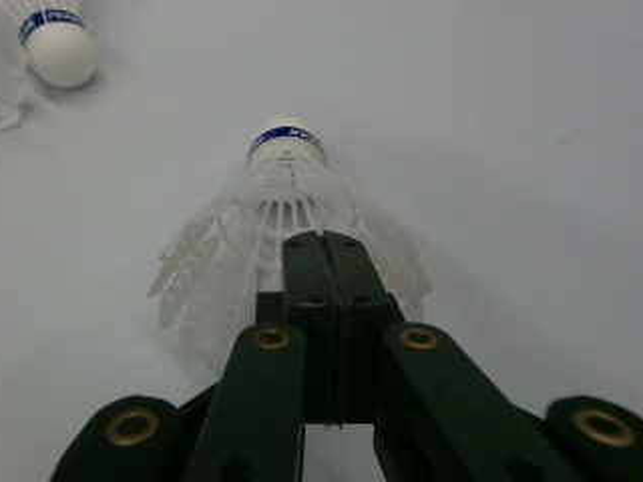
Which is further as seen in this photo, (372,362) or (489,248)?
(489,248)

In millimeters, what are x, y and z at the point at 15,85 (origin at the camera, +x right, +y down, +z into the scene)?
(-128, -65, 170)

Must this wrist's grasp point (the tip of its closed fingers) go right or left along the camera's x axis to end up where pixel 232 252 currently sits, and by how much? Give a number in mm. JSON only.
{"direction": "left", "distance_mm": 24}

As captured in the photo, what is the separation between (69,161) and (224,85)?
70 mm

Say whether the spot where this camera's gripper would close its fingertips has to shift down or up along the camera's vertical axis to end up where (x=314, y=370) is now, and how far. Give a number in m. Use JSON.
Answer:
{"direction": "down", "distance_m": 0.017}

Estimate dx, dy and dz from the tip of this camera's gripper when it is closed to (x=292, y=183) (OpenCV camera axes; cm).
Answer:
(-0.7, -2.3, 1.7)

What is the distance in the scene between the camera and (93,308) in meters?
0.128

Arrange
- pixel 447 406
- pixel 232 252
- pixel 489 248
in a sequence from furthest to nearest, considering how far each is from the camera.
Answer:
pixel 489 248
pixel 232 252
pixel 447 406

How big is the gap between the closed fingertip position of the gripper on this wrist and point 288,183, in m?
0.031

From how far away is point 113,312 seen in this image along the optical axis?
12.8cm

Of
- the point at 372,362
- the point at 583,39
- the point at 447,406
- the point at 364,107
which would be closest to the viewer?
the point at 447,406

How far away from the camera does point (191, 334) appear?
0.110m

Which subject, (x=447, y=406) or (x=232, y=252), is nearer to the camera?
(x=447, y=406)

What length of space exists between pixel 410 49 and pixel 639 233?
116 mm

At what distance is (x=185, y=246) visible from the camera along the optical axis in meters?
0.124

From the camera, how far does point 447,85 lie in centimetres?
18.9

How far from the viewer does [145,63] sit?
18.7 centimetres

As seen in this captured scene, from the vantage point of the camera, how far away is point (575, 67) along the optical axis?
0.654 feet

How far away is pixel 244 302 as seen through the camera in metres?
0.110

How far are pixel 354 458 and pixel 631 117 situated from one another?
0.562 feet

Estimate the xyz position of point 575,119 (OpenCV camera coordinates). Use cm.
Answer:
(10.0, -4.8, 18.2)

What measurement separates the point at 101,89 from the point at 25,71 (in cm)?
3.6

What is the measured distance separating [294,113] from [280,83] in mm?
19

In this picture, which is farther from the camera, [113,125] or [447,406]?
[113,125]

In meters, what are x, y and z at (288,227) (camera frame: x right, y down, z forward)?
(-0.010, -0.004, 0.128)

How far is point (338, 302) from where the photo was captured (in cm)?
8.0

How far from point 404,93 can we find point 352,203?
0.242 ft
